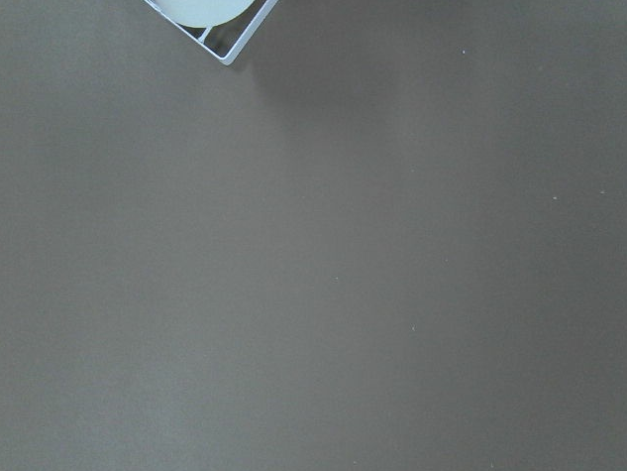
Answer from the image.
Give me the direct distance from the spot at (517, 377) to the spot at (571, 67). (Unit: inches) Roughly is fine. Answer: 10in.
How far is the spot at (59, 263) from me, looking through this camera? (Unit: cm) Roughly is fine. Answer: 40cm.
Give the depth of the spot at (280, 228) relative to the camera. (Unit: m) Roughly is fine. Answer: 0.38m.
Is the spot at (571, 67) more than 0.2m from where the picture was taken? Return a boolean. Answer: True
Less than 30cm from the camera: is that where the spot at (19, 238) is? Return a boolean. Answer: False
